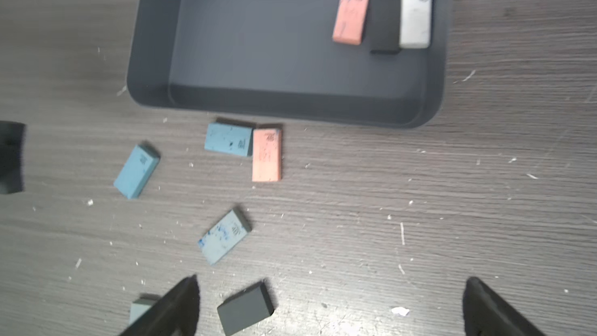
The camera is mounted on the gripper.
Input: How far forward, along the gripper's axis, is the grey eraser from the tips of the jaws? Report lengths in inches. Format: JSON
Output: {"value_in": 3.2}
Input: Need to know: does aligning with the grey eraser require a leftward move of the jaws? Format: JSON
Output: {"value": true}
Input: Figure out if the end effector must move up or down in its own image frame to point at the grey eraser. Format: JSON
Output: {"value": "down"}
